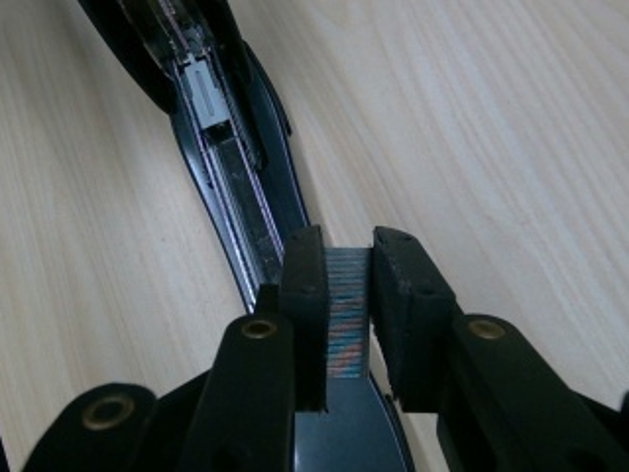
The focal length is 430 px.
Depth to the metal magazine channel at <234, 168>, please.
17.1 cm
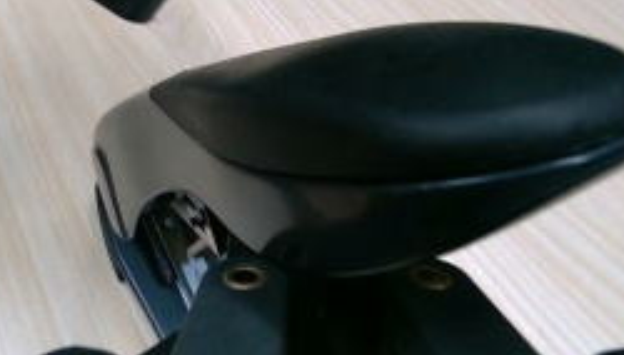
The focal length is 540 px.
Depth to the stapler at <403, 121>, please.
6.0 cm
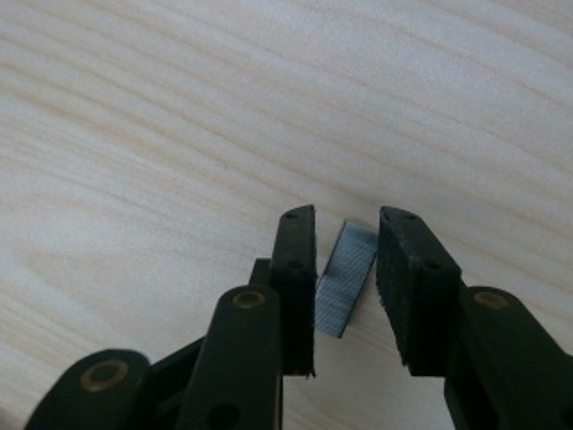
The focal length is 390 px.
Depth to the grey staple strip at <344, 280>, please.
10.2 cm
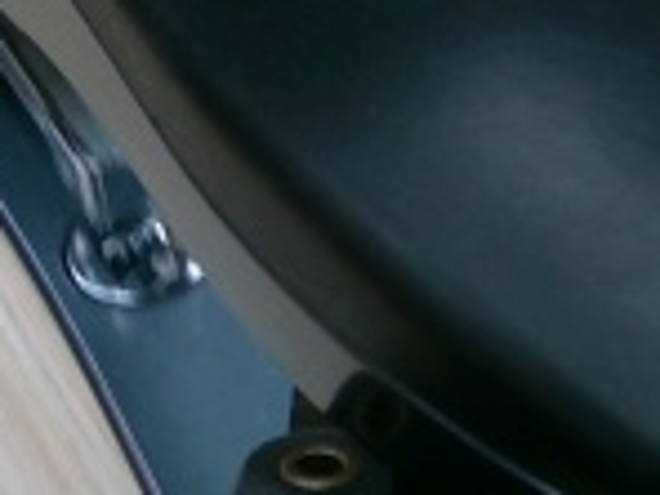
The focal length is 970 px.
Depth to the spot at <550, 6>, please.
7.5 cm
